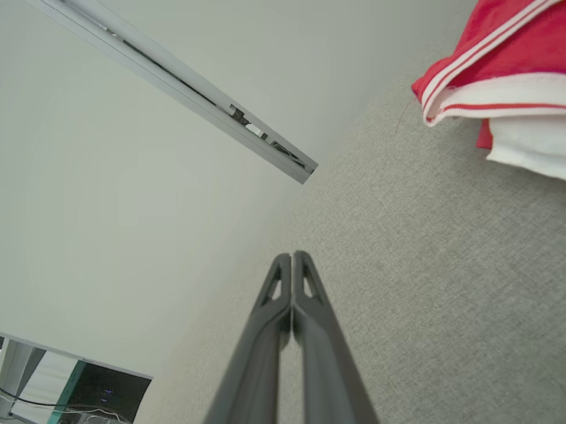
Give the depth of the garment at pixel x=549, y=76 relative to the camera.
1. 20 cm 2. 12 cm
2
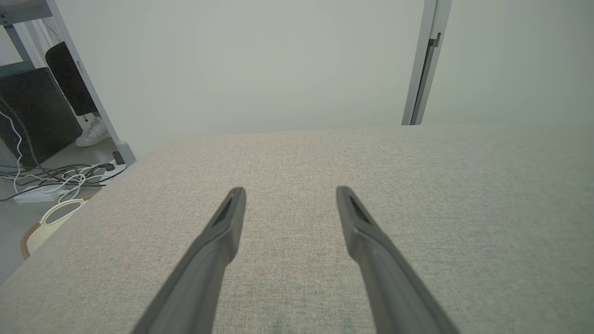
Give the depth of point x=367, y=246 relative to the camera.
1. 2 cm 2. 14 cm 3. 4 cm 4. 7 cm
4
